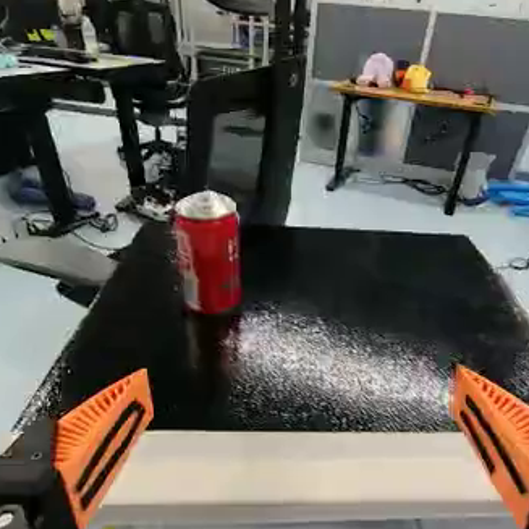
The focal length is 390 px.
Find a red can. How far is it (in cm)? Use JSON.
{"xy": [206, 214], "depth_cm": 32.1}
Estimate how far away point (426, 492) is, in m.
0.253
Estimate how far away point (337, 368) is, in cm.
34.2
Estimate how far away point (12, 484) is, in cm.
11.1
